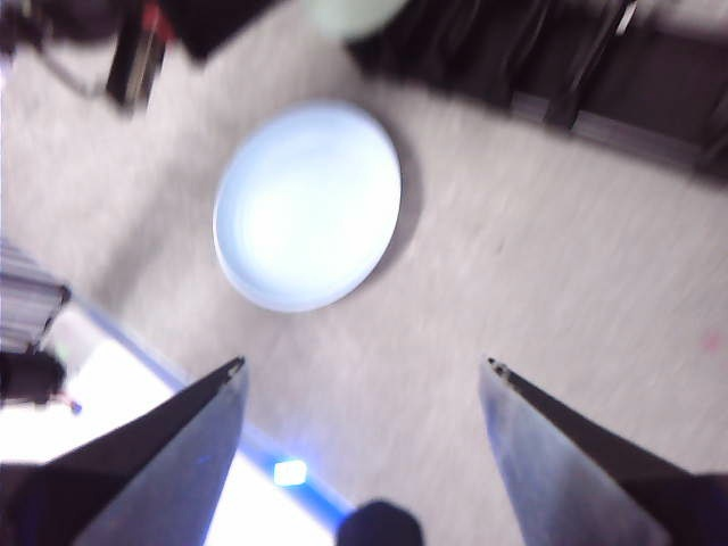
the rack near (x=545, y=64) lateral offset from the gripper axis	right: 14.6 cm
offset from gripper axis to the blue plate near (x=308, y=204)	left: 6.2 cm; down: 4.8 cm
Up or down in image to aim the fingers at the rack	up
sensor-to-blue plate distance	50.3 cm
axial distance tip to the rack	35.1 cm
